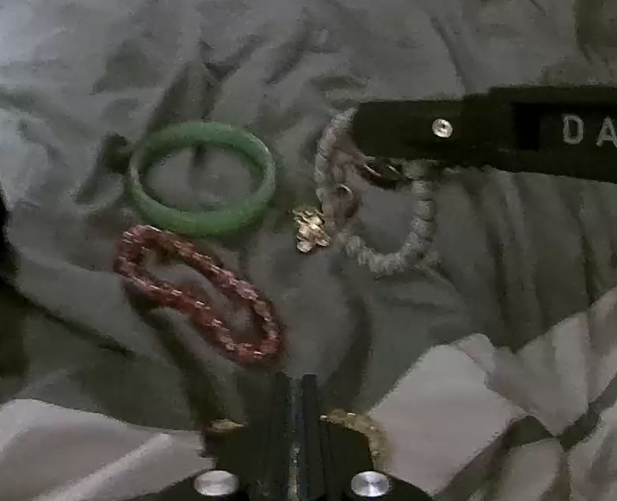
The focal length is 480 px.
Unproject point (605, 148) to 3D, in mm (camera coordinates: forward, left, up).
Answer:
(73, -54, 19)

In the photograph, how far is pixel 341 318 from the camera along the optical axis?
0.634 feet

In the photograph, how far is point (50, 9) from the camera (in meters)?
0.313

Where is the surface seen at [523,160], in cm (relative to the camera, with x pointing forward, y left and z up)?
(9.3, -4.6, 2.0)

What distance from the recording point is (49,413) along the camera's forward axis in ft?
0.398

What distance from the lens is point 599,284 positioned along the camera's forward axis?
0.737 ft

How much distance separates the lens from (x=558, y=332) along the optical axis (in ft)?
0.662

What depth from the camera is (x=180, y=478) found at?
12.2 cm

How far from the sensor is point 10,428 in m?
0.111

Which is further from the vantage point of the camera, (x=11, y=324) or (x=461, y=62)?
(x=461, y=62)

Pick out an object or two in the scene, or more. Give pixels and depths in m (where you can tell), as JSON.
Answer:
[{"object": "gold charm", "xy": [312, 233], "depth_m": 0.224}, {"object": "pale gold bracelet", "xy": [379, 448]}, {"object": "grey bead bracelet", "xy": [378, 198]}, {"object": "red bead bracelet", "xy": [200, 294]}]

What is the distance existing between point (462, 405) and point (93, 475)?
11.8cm

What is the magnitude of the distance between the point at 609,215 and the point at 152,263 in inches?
10.28

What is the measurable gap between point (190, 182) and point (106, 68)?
111mm

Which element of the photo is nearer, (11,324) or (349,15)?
(11,324)

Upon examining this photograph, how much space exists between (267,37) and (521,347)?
263 mm

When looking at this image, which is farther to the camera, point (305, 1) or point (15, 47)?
point (305, 1)

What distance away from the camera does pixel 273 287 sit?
0.201m
